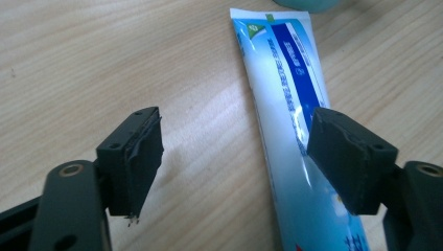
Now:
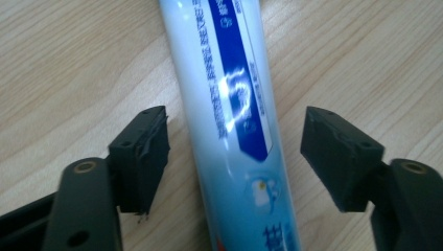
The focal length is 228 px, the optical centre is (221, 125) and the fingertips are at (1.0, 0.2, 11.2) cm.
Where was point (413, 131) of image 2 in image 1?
out of view
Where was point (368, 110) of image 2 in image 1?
[412, 153]
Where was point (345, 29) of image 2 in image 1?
[384, 86]
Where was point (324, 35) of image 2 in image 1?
[367, 89]
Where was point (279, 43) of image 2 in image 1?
[332, 92]
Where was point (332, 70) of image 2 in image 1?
[377, 117]
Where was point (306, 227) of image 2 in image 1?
out of view
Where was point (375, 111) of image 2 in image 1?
[419, 154]
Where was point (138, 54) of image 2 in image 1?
[221, 92]
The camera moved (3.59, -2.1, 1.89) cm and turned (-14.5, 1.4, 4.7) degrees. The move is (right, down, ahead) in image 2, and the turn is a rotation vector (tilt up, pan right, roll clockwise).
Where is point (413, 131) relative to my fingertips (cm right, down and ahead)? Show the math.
In image 1: out of view, so can't triangulate
Estimated depth: about 13.1 cm
Right of the camera: about 11.2 cm
Down from the camera: about 0.3 cm
Offset = (right, down, depth) - fingertips = (11.2, 0.3, 13.1) - (1.0, 0.2, 11.2) = (10.2, 0.1, 1.9) cm
Between the fingers? no
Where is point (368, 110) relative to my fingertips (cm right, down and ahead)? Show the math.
In image 1: (412, 153)
Lens distortion: small
With the camera's turn undone = (412, 153) rotated by (14.5, -1.4, -4.7) degrees = (404, 80)
Parallax in x = 404 - 368 = 36 px
Pixels from centre = 404 - 221 = 183 px
Depth = (focal length * move right - pixels from centre * move ahead) / parallax = (228 * 3.59 - 183 * 1.89) / 36 = (818.52 - 345.87) / 36 = 472.65 / 36 = 13.1 cm
Right of the camera = (x - centre x) * depth / focal length = (368 - 221) * 13.1 / 228 = 8.4 cm
Down from the camera = (y - centre y) * depth / focal length = (110 - 125) * 13.1 / 228 = -0.9 cm
Offset = (right, down, depth) - fingertips = (8.4, -0.9, 13.1) - (1.0, 0.2, 11.2) = (7.4, -1.1, 1.9) cm
Between the fingers? no
